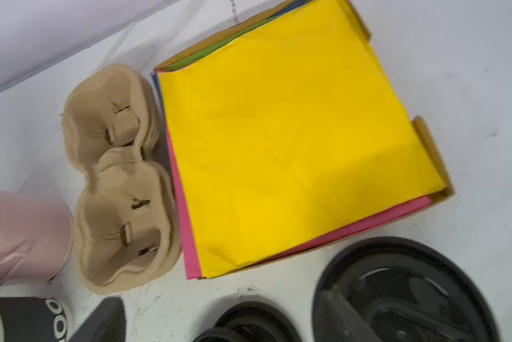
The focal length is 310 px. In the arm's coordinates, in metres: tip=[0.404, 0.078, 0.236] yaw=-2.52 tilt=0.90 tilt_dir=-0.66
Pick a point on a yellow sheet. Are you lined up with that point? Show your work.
Yellow sheet: at (299, 149)
Where the gripper would land if lowered vertically: (301, 284)
Error right in the image ≈ 0.014 m
Error up in the image ≈ 0.102 m
Image right, in the arm's axes = (cos(yaw), sin(yaw)) = (cos(-2.52), sin(-2.52)) = (-0.813, -0.582)
Image up, in the arm's axes = (-sin(yaw), cos(yaw)) = (0.582, -0.813)
Move = error right * image right + error up * image up = 0.014 * (-0.813, -0.582) + 0.102 * (0.582, -0.813) = (0.048, -0.091) m
Goal = tip + move = (0.404, 0.078) + (0.048, -0.091) = (0.452, -0.013) m
Distance to move = sqrt(0.048^2 + (-0.091)^2) = 0.103 m
Lined up (within 0.02 m)? 0.103 >= 0.02, so no
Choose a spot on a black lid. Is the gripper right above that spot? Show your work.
Black lid: at (417, 301)
Where the gripper would land if lowered vertically: (301, 284)
Error right in the image ≈ 0.070 m
Error up in the image ≈ -0.002 m
Image right, in the arm's axes = (cos(yaw), sin(yaw)) = (cos(-2.52), sin(-2.52)) = (-0.813, -0.582)
Image up, in the arm's axes = (-sin(yaw), cos(yaw)) = (0.582, -0.813)
Move = error right * image right + error up * image up = 0.070 * (-0.813, -0.582) + (-0.002) * (0.582, -0.813) = (-0.058, -0.039) m
Goal = tip + move = (0.404, 0.078) + (-0.058, -0.039) = (0.346, 0.039) m
Distance to move = sqrt((-0.058)^2 + (-0.039)^2) = 0.070 m
Lined up (within 0.02 m)? 0.070 >= 0.02, so no
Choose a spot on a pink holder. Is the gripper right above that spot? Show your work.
Pink holder: at (25, 239)
Where the gripper would land if lowered vertically: (301, 284)
Error right in the image ≈ -0.258 m
Error up in the image ≈ 0.036 m
Image right, in the arm's axes = (cos(yaw), sin(yaw)) = (cos(-2.52), sin(-2.52)) = (-0.813, -0.582)
Image up, in the arm's axes = (-sin(yaw), cos(yaw)) = (0.582, -0.813)
Move = error right * image right + error up * image up = -0.258 * (-0.813, -0.582) + 0.036 * (0.582, -0.813) = (0.231, 0.121) m
Goal = tip + move = (0.404, 0.078) + (0.231, 0.121) = (0.635, 0.199) m
Distance to move = sqrt(0.231^2 + 0.121^2) = 0.261 m
Lined up (within 0.02 m)? 0.261 >= 0.02, so no
